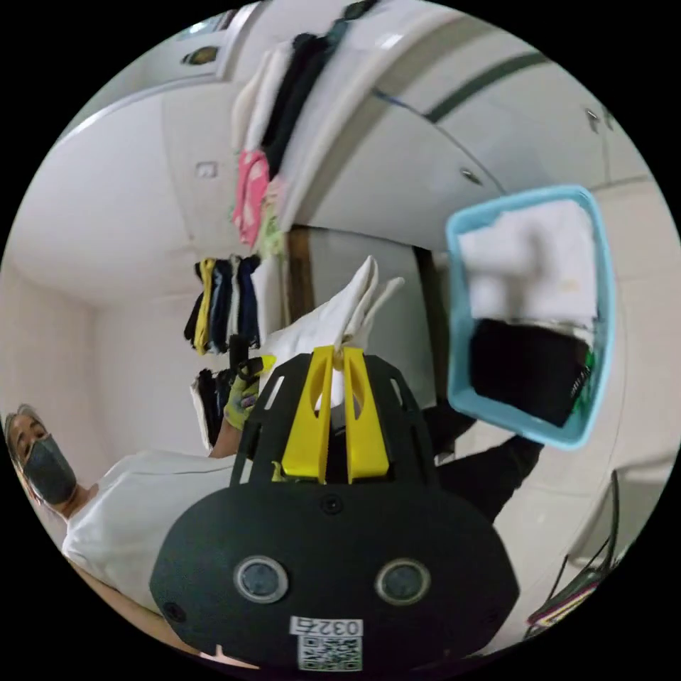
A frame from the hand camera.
extra camera distance pixel (456, 343) compared to pixel (302, 413): 339 mm
pixel (405, 290) distance to camera: 589 mm
farther object (pixel (185, 429) | pixel (364, 199)): Pixel (185, 429)
pixel (299, 302) camera distance: 421 mm
range to pixel (407, 177): 297 mm
3D dist pixel (407, 177) to pixel (456, 343): 367 mm
